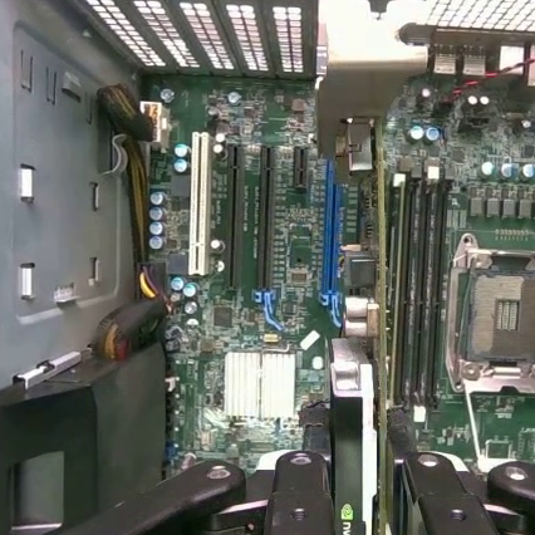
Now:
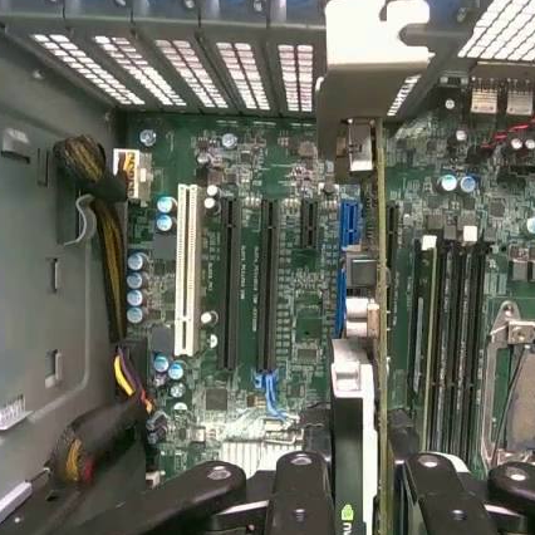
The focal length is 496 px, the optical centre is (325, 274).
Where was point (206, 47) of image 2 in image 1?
[219, 9]
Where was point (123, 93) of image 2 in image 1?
[149, 55]
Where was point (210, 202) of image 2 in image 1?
[218, 148]
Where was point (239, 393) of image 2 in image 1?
[242, 311]
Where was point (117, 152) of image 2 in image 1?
[143, 104]
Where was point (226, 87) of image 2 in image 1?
[233, 49]
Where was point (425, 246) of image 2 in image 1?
[395, 183]
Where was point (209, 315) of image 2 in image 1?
[217, 243]
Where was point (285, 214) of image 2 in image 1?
[281, 159]
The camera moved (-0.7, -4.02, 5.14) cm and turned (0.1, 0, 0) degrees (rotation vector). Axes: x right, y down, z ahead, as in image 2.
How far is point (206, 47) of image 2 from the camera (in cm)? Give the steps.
Same point in image 1: (219, 9)
Lens distortion: small
Without the rotation = (219, 9) rotated by (-0.1, 0, 0) degrees = (219, 10)
Disparity in y = 10 - 47 = -37 px
Pixels from centre = 10 - 274 = -264 px
Depth = (focal length * move down - pixels from centre * move ahead) / disparity = (496 * (-4.02) - (-264) * 5.14) / (-37) = (-1993.92 - (-1356.96)) / (-37) = -636.96 / (-37) = 17.2 cm
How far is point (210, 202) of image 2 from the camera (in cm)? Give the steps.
Same point in image 1: (218, 148)
Lens distortion: small
Without the rotation = (218, 148) rotated by (-0.1, 0, 0) degrees = (218, 149)
Disparity in y = 149 - 202 = -53 px
Pixels from centre = 149 - 274 = -125 px
Depth = (focal length * move down - pixels from centre * move ahead) / disparity = (496 * (-4.02) - (-125) * 5.14) / (-53) = (-1993.92 - (-642.5)) / (-53) = -1351.42 / (-53) = 25.5 cm
